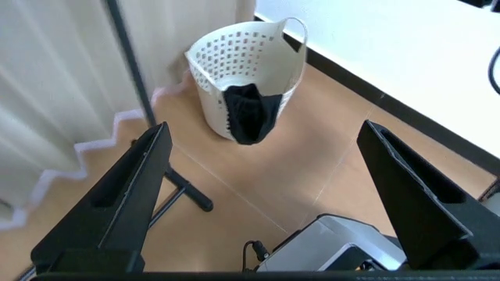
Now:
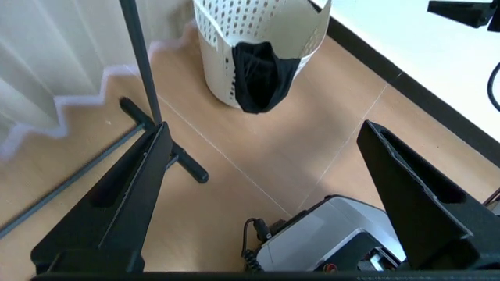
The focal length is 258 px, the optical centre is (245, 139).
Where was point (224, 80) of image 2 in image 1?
[220, 118]
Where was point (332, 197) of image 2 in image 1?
[322, 216]
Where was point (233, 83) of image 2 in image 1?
[228, 119]
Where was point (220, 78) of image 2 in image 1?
[217, 116]
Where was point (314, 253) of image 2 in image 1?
[310, 266]
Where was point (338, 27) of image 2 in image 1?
[320, 58]
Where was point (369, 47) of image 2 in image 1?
[352, 73]
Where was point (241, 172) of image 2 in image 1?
[242, 198]
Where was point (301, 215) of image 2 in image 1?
[295, 234]
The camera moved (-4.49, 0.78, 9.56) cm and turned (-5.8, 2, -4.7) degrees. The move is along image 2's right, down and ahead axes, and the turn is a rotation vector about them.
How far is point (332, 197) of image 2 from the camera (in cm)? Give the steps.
Same point in image 1: (322, 216)
Lens distortion: small
With the camera's turn undone = (322, 216) rotated by (5.8, -2, 4.7) degrees = (305, 193)
Disparity in x = 305 - 332 = -27 px
Pixels from centre = 305 - 245 = 60 px
Depth = (focal length * move right - pixels from centre * move ahead) / disparity = (258 * (-4.49) - 60 * 9.56) / (-27) = (-1158.42 - 573.6) / (-27) = -1732.02 / (-27) = 64.1 cm
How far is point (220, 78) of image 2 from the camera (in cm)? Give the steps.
Same point in image 1: (217, 116)
Lens distortion: small
With the camera's turn undone = (217, 116) rotated by (5.8, -2, 4.7) degrees = (210, 87)
Disparity in x = 210 - 220 = -10 px
Pixels from centre = 210 - 245 = -35 px
Depth = (focal length * move right - pixels from centre * move ahead) / disparity = (258 * (-4.49) - (-35) * 9.56) / (-10) = (-1158.42 - (-334.6)) / (-10) = -823.82 / (-10) = 82.4 cm
